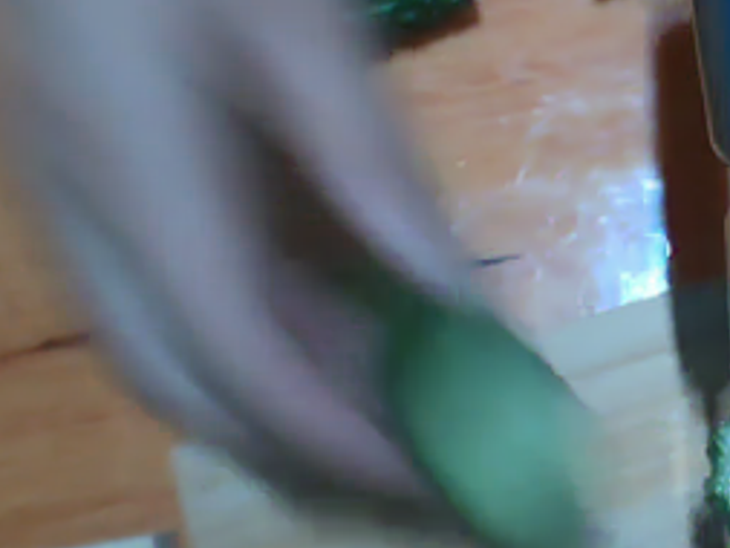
**Question:** Give me the range from the camera to the spot at [607, 272].
a: 215 millimetres
b: 391 millimetres
**Answer:** b

**Question:** Give me the range from the camera to the spot at [30, 252].
a: 892 millimetres
b: 430 millimetres
**Answer:** b

**Question:** Give me the range from the camera to the spot at [535, 87].
a: 192 millimetres
b: 1810 millimetres
c: 856 millimetres
d: 405 millimetres
**Answer:** d

**Question:** Give me the range from the camera to the spot at [676, 532].
a: 98 millimetres
b: 358 millimetres
c: 51 millimetres
d: 187 millimetres
**Answer:** b

**Question:** Give me the range from the camera to the spot at [621, 376].
a: 83 millimetres
b: 368 millimetres
c: 175 millimetres
d: 773 millimetres
**Answer:** b

**Question:** Give me the range from the camera to the spot at [613, 105].
a: 399 millimetres
b: 563 millimetres
**Answer:** a

**Question:** What's the camera depth reading for the spot at [275, 517]?
a: 682 millimetres
b: 382 millimetres
**Answer:** b

**Question:** Can you measure the spot at [535, 87] to the spot at [30, 252]?
a: 166 millimetres
b: 288 millimetres
**Answer:** a

